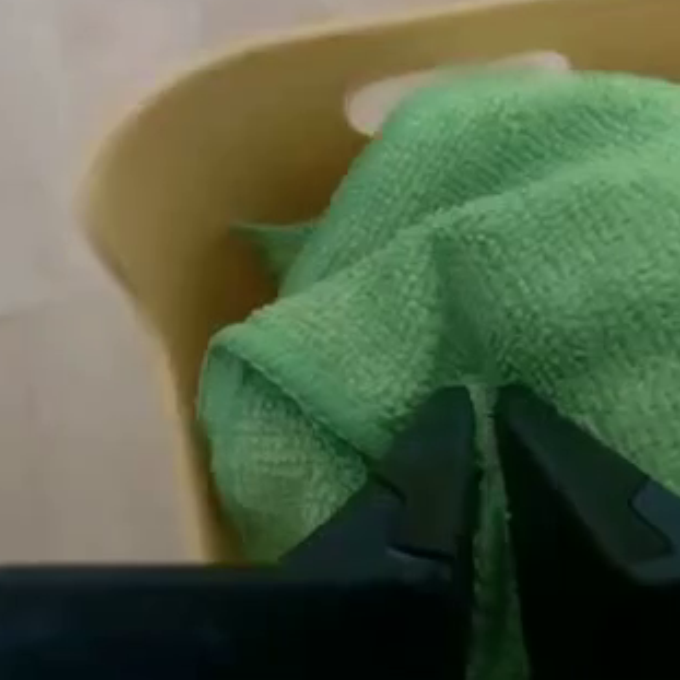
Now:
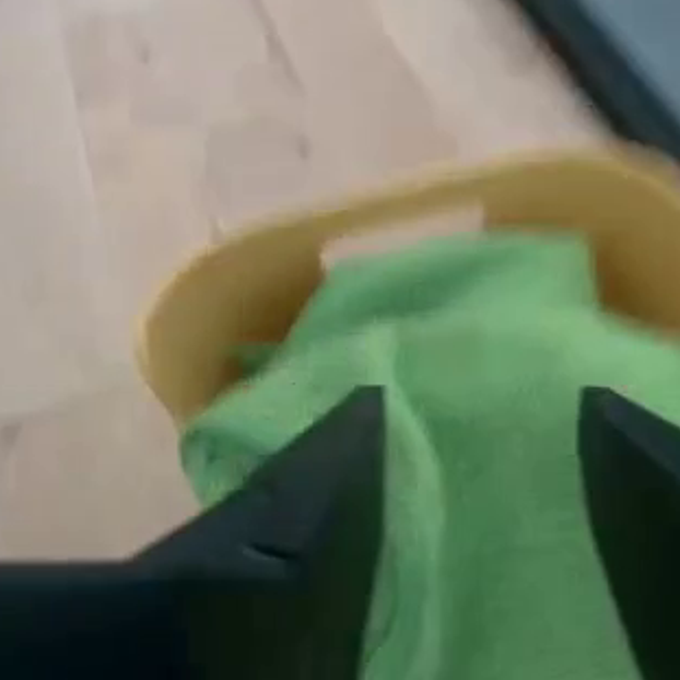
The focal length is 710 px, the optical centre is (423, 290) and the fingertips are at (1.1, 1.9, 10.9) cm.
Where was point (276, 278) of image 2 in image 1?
[291, 133]
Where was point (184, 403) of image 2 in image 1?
[157, 286]
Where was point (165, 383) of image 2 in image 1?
[122, 254]
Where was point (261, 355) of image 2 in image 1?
[287, 236]
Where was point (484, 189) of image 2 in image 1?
[581, 22]
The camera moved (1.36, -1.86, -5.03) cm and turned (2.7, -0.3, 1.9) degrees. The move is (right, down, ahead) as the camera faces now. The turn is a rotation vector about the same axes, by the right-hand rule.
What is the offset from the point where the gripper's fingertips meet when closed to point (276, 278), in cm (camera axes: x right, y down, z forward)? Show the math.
In image 1: (291, 133)
Lens distortion: small
Corrected for the turn = (291, 133) rotated by (-2.7, 0.3, -1.9) degrees = (291, 172)
Shift in y = 172 - 278 = -106 px
Pixels from centre = 172 - 290 = -118 px
Depth = (focal length * move down - pixels from centre * move ahead) / shift = (710 * (-1.86) - (-118) * (-5.03)) / (-106) = (-1320.6 - 593.54) / (-106) = -1914.14 / (-106) = 18.1 cm
Right of the camera = (x - centre x) * depth / focal length = (276 - 423) * 18.1 / 710 = -3.7 cm
Down from the camera = (y - centre y) * depth / focal length = (278 - 290) * 18.1 / 710 = -0.3 cm
From the fingertips = (right, down, depth) - fingertips = (-3.7, -0.3, 18.1) - (1.1, 1.9, 10.9) = (-4.8, -2.2, 7.2) cm
Between the fingers? no
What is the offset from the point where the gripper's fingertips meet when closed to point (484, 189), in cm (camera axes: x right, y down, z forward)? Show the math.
In image 1: (581, 22)
Lens distortion: small
Corrected for the turn = (581, 22) rotated by (-2.7, 0.3, -1.9) degrees = (574, 54)
Shift in y = 54 - 189 = -135 px
Pixels from centre = 54 - 290 = -236 px
Depth = (focal length * move down - pixels from centre * move ahead) / shift = (710 * (-1.86) - (-236) * (-5.03)) / (-135) = (-1320.6 - 1187.08) / (-135) = -2507.68 / (-135) = 18.6 cm
Right of the camera = (x - centre x) * depth / focal length = (484 - 423) * 18.6 / 710 = 1.6 cm
Down from the camera = (y - centre y) * depth / focal length = (189 - 290) * 18.6 / 710 = -2.6 cm
From the fingertips = (right, down, depth) - fingertips = (1.6, -2.6, 18.6) - (1.1, 1.9, 10.9) = (0.5, -4.5, 7.7) cm
Between the fingers? no
